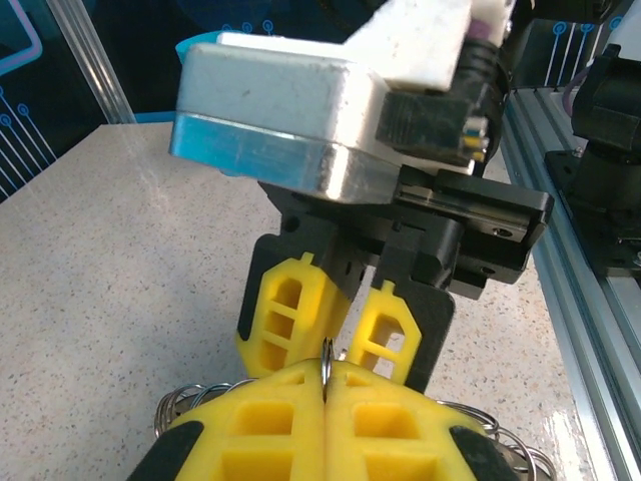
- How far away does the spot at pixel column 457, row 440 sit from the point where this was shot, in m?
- 0.060 m
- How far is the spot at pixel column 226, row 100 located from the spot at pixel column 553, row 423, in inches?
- 11.3 in
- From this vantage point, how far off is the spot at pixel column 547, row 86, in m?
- 0.621 m
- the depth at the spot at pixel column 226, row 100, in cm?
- 7.2 cm
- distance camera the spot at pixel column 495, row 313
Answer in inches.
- 12.6 in
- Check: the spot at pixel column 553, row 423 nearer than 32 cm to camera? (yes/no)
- yes
